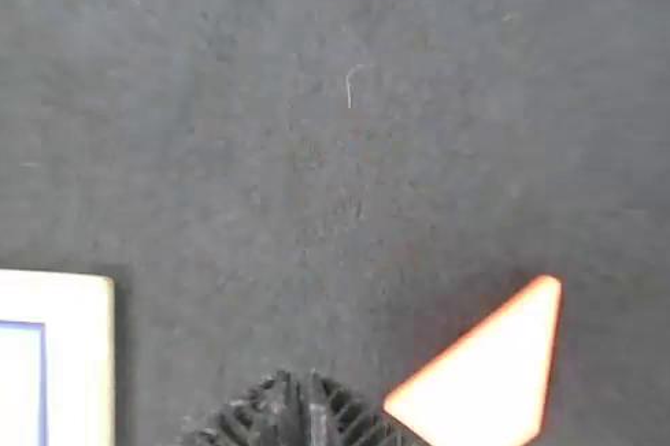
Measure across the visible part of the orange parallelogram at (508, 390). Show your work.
True span ≈ 3.1 cm
Edge pixels: (464, 335), (539, 430)
Span in the image = √((539 - 464)² + (430 - 335)²) = 121 px
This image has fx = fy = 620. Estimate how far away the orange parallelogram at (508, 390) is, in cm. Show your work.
Depth = focal length · true span / span in the image = 620 · 3.1 / 121 = 15.9 cm
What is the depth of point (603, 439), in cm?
15.5
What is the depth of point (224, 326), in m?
0.15
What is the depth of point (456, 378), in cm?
14.6
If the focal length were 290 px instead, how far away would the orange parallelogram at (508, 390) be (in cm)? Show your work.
Depth = focal length · true span / span in the image = 290 · 3.1 / 121 = 7.4 cm
